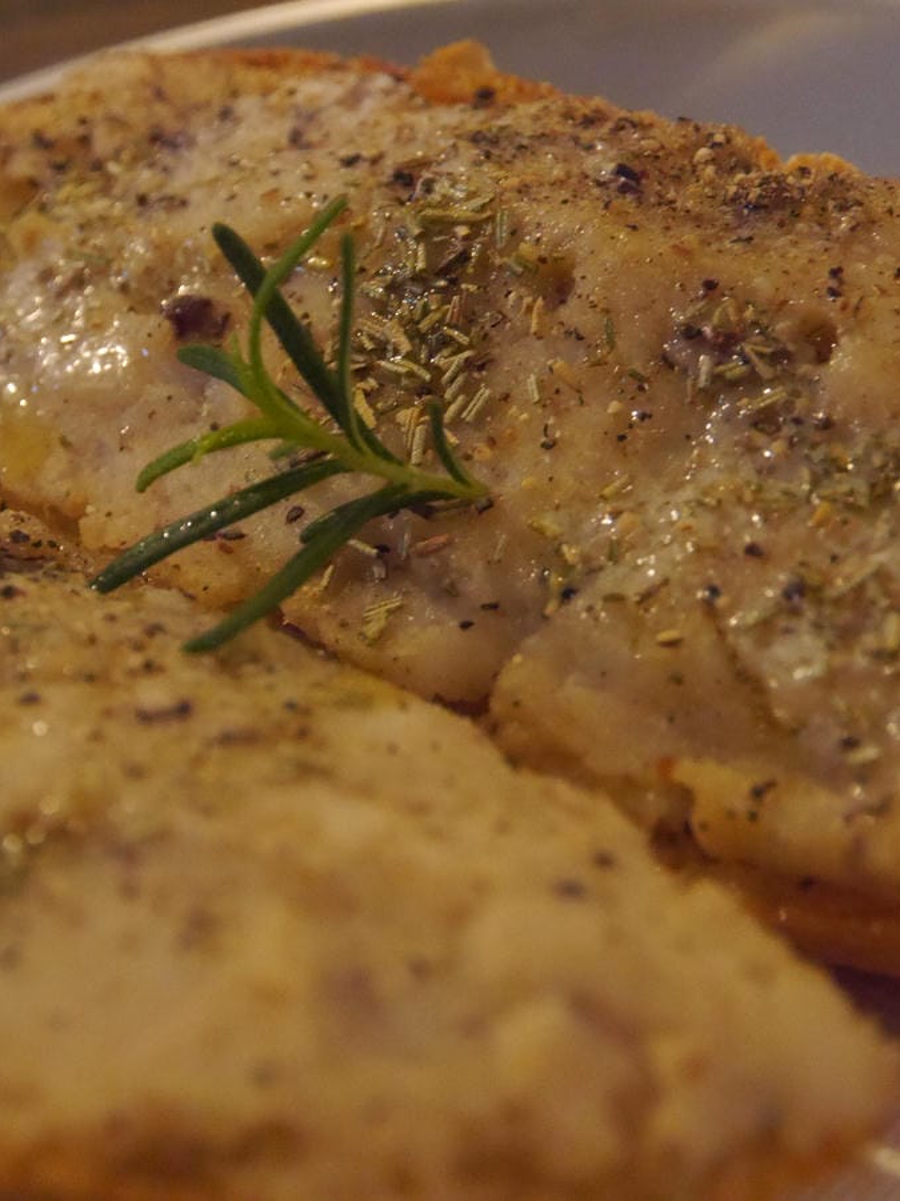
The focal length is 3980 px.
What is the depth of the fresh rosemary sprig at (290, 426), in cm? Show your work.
Opposite edges: (92, 583), (442, 411)
Actual size ≈ 3.7 cm
Apparent size = √((442 − 92)² + (583 − 411)²) = 390 px
Depth = focal length × actual size ÷ apparent size = 3980 × 3.7 ÷ 390 = 37.8 cm
